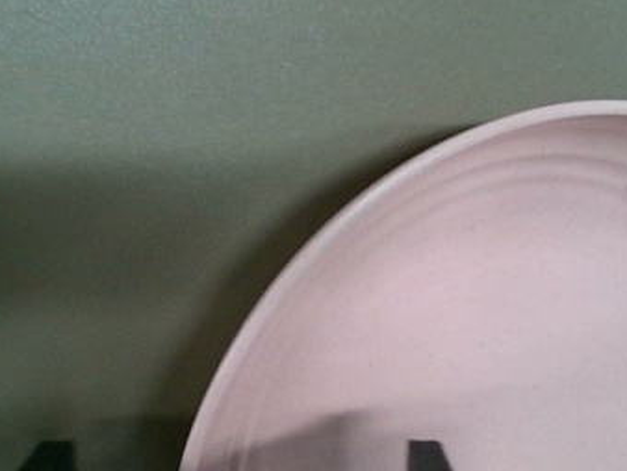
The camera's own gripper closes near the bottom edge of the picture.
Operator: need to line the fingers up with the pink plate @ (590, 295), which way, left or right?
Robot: Right
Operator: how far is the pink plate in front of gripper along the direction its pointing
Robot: ~3.2 cm
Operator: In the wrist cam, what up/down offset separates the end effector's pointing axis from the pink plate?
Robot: Up: 3.3 cm
